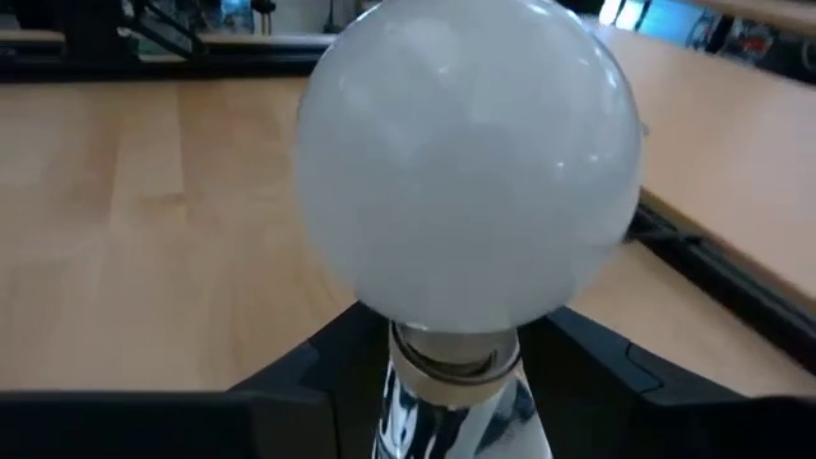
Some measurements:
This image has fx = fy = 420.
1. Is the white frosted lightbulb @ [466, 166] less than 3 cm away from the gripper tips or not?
Nope.
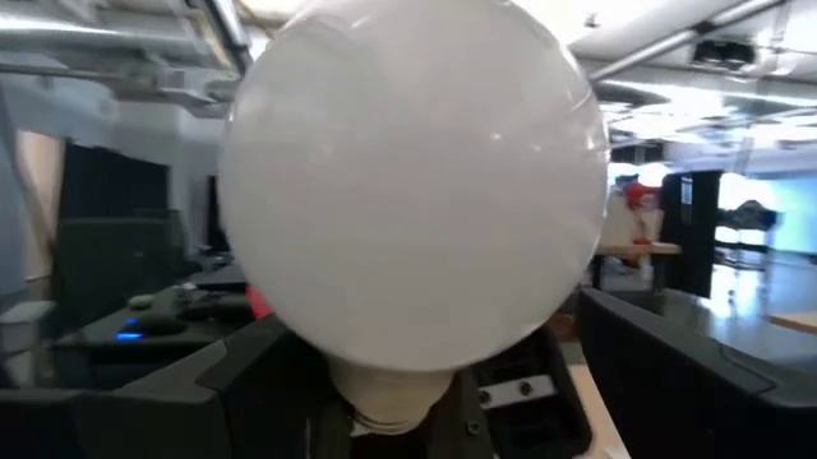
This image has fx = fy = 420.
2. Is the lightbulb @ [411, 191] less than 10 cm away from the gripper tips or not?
Yep.
